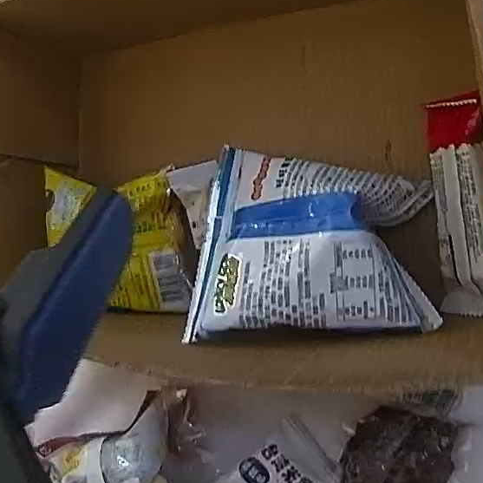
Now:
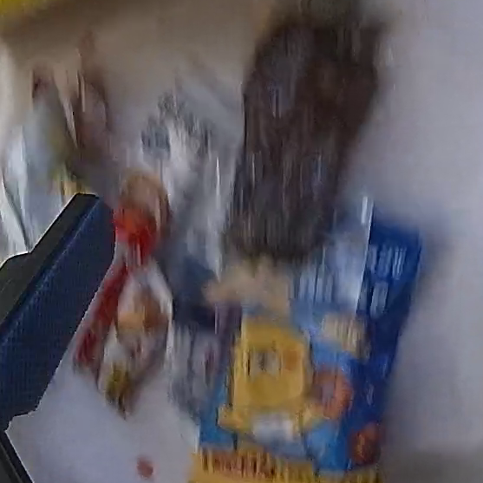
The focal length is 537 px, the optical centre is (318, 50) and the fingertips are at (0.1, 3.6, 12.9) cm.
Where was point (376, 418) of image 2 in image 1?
out of view
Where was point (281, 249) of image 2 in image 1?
out of view
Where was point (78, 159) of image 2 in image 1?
[173, 462]
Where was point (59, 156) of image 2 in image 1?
[160, 464]
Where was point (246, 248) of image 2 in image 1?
out of view
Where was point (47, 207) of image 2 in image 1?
out of view
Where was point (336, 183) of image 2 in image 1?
out of view
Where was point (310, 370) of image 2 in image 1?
out of view
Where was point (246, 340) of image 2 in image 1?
out of view
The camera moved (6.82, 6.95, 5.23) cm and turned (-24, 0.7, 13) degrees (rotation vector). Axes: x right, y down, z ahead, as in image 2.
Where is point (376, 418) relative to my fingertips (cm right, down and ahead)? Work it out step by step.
Match in image 1: out of view, so can't triangulate
Depth ≈ 13.7 cm
Right of the camera ≈ 1.8 cm
Down from the camera ≈ 11.4 cm
Offset = (right, down, depth) - fingertips = (1.8, 11.4, 13.7) - (0.1, 3.6, 12.9) = (1.7, 7.8, 0.8) cm
Is that point where the fingertips would close? no
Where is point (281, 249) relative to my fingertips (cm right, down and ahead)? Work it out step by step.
Match in image 1: out of view, so can't triangulate
Depth ≈ 16.2 cm
Right of the camera ≈ -1.2 cm
Down from the camera ≈ 6.3 cm
Offset = (right, down, depth) - fingertips = (-1.2, 6.3, 16.2) - (0.1, 3.6, 12.9) = (-1.3, 2.7, 3.3) cm
Is that point where the fingertips would close? no
